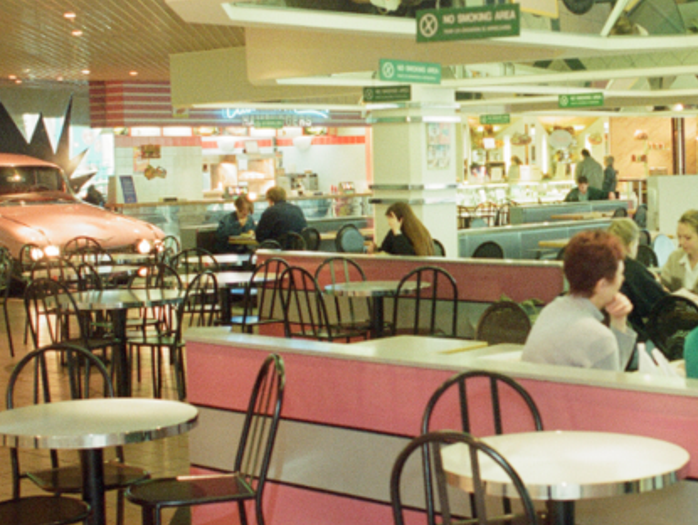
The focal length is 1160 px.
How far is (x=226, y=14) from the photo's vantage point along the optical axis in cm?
635

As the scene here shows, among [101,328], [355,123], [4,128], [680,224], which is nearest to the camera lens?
[680,224]

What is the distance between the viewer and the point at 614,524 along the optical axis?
12.0 ft

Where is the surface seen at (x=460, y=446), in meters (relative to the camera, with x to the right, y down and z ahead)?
(0.32, 0.54, 3.36)

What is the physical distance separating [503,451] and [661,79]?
12089mm

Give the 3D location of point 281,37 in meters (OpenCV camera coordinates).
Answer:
(-0.57, -1.93, 9.97)

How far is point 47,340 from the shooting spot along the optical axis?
11789 millimetres

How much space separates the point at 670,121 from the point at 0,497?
24.3 metres

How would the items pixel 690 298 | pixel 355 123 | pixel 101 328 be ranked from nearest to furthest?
pixel 690 298, pixel 101 328, pixel 355 123

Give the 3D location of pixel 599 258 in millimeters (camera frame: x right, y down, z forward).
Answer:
(877, -15, 4001)

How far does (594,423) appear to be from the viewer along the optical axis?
12.2ft

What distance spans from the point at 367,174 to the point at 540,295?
20.7 metres

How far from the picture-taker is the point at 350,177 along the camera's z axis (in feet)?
93.8

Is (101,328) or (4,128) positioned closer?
(101,328)

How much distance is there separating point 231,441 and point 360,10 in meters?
2.95

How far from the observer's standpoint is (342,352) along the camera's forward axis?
447 cm

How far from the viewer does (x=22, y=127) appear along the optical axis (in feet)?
76.6

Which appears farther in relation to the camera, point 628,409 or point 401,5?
point 401,5

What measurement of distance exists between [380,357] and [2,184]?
40.2 ft

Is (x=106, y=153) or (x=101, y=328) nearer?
(x=101, y=328)

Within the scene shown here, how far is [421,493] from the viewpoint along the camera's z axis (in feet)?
13.8

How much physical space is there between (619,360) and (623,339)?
216mm

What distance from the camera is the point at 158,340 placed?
25.4ft
